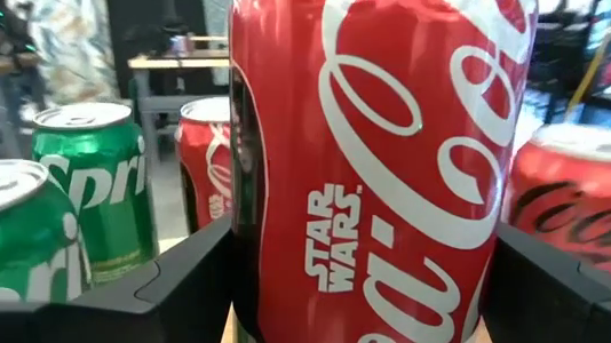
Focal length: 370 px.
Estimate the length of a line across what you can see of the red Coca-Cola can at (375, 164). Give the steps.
True span ≈ 5.4 cm
Edges: (233, 164), (508, 164)
Apparent span = 508 - 233 = 275 px
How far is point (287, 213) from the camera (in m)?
0.07
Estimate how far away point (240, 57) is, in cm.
7.1
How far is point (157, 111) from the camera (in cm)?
270.1
